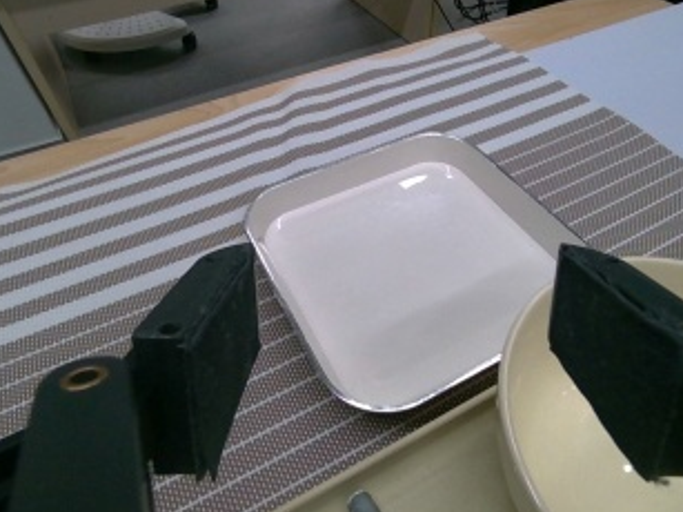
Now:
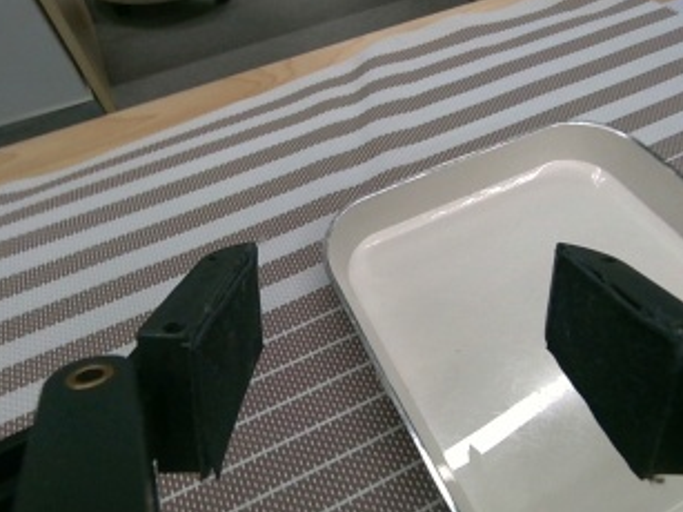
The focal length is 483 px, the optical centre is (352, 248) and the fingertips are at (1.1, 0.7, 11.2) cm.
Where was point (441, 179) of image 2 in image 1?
[334, 174]
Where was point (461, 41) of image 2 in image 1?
[366, 80]
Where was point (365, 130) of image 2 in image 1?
[286, 143]
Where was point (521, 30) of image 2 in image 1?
[413, 71]
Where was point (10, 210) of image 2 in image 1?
[5, 205]
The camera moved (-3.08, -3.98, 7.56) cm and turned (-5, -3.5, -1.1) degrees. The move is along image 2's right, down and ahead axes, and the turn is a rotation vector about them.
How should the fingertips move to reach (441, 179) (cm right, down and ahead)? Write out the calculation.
In image 1: (334, 174)
Lens distortion: small
Without the rotation = (334, 174) rotated by (5, 3.5, 1.1) degrees = (365, 130)
Disparity in x = 365 − 441 = -76 px
Pixels from centre = 365 − 352 = 13 px
Depth = (focal length × move right − pixels from centre × move ahead) ÷ disparity = (483 × (-3.08) − 13 × 7.56) ÷ (-76) = (-1487.64 − 98.28) ÷ (-76) = -1585.92 ÷ (-76) = 20.9 cm
Right of the camera = (x − centre x) × depth ÷ focal length = (441 − 352) × 20.9 ÷ 483 = 3.9 cm
Down from the camera = (y − centre y) × depth ÷ focal length = (179 − 248) × 20.9 ÷ 483 = -3.0 cm
From the fingertips = (right, down, depth) − fingertips = (3.9, -3.0, 20.9) − (1.1, 0.7, 11.2) = (2.8, -3.7, 9.7) cm
Between the fingers? no
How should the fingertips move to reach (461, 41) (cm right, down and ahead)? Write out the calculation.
In image 1: (366, 80)
Lens distortion: small
Without the rotation = (366, 80) rotated by (5, 3.5, 1.1) degrees = (400, 31)
Disparity in x = 400 − 461 = -61 px
Pixels from centre = 400 − 352 = 48 px
Depth = (focal length × move right − pixels from centre × move ahead) ÷ disparity = (483 × (-3.08) − 48 × 7.56) ÷ (-61) = (-1487.64 − 362.88) ÷ (-61) = -1850.52 ÷ (-61) = 30.3 cm
Right of the camera = (x − centre x) × depth ÷ focal length = (461 − 352) × 30.3 ÷ 483 = 6.8 cm
Down from the camera = (y − centre y) × depth ÷ focal length = (41 − 248) × 30.3 ÷ 483 = -13.0 cm
From the fingertips = (right, down, depth) − fingertips = (6.8, -13.0, 30.3) − (1.1, 0.7, 11.2) = (5.7, -13.7, 19.1) cm
Between the fingers? no
